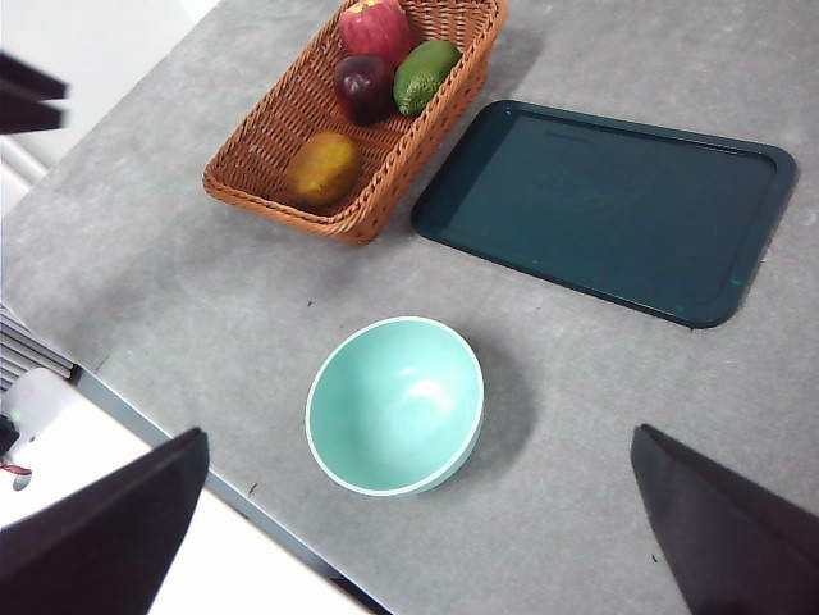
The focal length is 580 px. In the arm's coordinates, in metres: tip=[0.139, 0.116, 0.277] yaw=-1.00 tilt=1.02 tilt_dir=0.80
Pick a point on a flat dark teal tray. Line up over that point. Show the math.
Flat dark teal tray: pixel (602, 206)
Going straight down, the gripper lands at: (577, 613)
Gap right in the picture ≈ 0.063 m
Gap up in the picture ≈ 0.279 m
Picture right, in the arm's axes = (cos(yaw), sin(yaw)) = (cos(-1.00), sin(-1.00)) = (0.540, -0.841)
Picture up, in the arm's axes = (-sin(yaw), cos(yaw)) = (0.841, 0.540)
Move = gap right × picture right + gap up × picture up = 0.063 × (0.540, -0.841) + 0.279 × (0.841, 0.540) = (0.269, 0.098) m
Target = tip + move = (0.139, 0.116) + (0.269, 0.098) = (0.408, 0.214) m
Distance to move = √(0.269² + 0.098²) = 0.286 m
Lined up before the move (within 0.02 m)? 0.286 ≥ 0.02, so no
